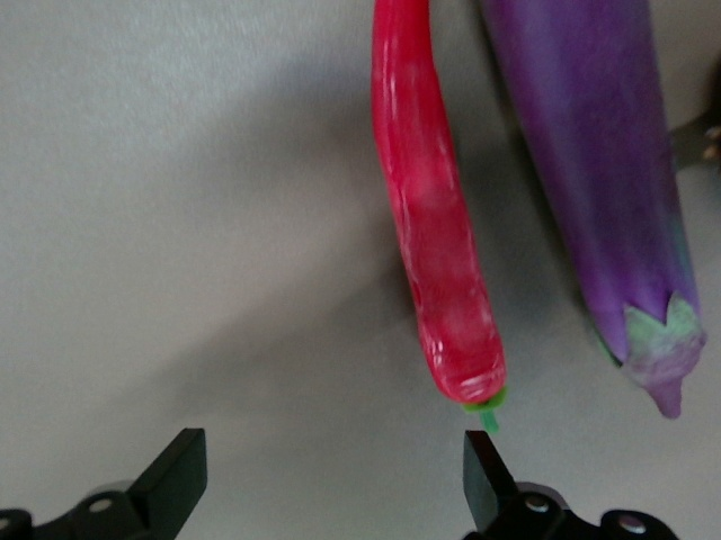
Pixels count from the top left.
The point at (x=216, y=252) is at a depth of 7 in.
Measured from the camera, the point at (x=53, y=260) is 6 in away.
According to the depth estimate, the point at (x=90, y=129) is 6 in from the camera.
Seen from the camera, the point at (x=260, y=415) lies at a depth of 8 in.
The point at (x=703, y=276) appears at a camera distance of 7 in.
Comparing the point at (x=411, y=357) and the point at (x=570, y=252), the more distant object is the point at (x=411, y=357).
